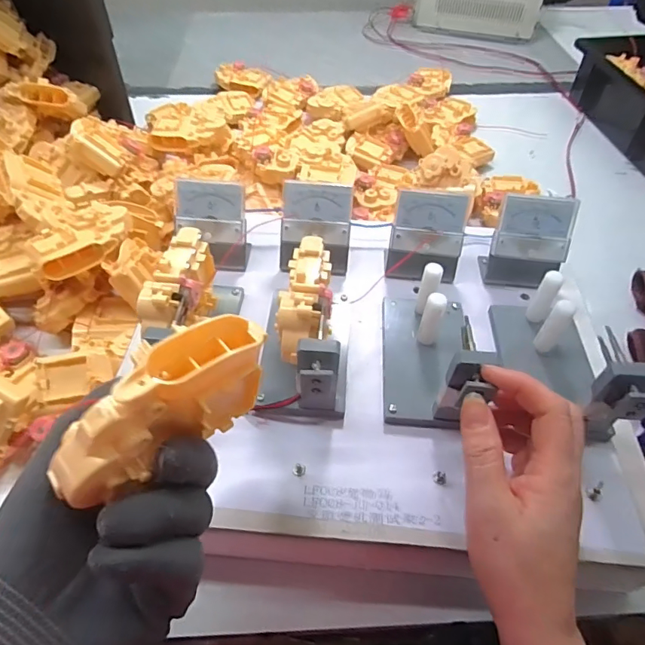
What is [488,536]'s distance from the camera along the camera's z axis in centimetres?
25.9

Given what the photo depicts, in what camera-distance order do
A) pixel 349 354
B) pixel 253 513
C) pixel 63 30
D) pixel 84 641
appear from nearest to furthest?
pixel 84 641 → pixel 253 513 → pixel 349 354 → pixel 63 30

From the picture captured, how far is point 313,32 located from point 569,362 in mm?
916

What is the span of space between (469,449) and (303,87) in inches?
27.34

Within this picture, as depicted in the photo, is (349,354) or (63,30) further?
(63,30)

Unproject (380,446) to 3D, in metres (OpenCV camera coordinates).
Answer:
(0.042, 0.090, 0.346)

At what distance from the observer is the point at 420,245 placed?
16.81 inches

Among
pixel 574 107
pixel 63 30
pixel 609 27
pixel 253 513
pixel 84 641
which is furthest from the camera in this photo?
pixel 609 27

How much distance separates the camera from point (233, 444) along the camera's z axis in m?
0.337

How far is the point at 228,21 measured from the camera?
1032 mm

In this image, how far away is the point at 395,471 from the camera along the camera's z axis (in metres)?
0.336

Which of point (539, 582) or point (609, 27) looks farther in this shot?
point (609, 27)

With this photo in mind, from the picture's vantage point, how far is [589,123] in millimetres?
782

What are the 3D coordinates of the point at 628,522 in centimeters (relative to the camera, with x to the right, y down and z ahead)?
(20.2, 13.2, 31.9)

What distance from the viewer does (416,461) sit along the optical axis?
1.118 feet

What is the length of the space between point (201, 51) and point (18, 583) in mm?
996

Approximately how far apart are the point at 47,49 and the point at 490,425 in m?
0.723

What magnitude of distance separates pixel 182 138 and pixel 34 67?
21.1 centimetres

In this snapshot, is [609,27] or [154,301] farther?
[609,27]

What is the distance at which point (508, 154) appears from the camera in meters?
0.740

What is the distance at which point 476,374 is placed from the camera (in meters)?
0.296

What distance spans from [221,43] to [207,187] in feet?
2.375

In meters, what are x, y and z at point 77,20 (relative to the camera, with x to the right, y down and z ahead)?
(-0.314, -0.387, 0.592)
